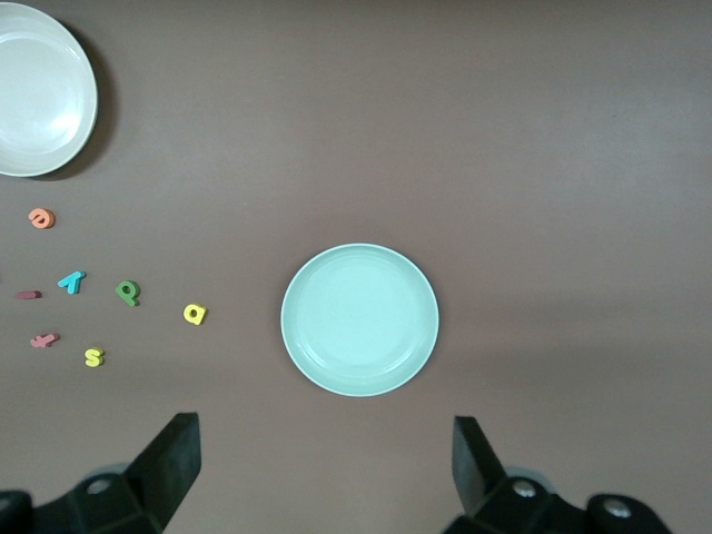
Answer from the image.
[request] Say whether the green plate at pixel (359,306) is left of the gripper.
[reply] no
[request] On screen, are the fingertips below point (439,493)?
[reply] no
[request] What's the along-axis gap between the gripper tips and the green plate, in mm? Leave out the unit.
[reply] 395
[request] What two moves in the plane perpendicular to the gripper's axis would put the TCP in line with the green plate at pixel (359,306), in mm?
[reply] right 16 / down 35
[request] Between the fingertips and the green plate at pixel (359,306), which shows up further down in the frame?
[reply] the fingertips
